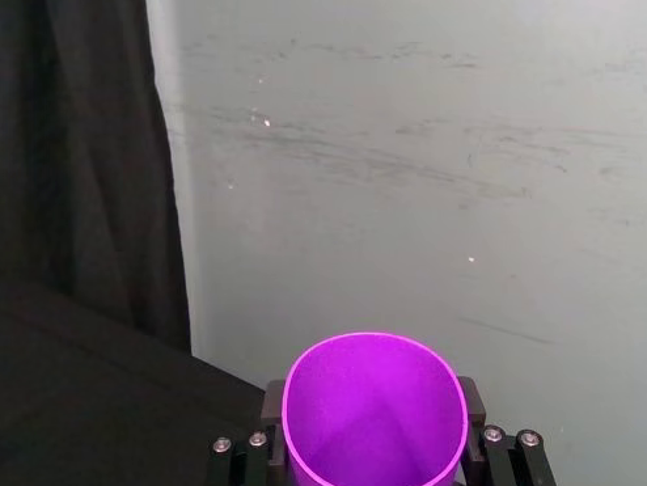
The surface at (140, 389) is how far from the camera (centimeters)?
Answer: Somewhere near 50.7 cm.
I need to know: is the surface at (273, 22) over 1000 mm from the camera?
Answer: no
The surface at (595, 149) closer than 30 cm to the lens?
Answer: no
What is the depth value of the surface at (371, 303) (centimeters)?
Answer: 77.2 cm.
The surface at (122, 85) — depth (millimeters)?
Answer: Estimated at 765 mm.
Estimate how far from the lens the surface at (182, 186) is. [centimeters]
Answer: Depth: 89.9 cm.
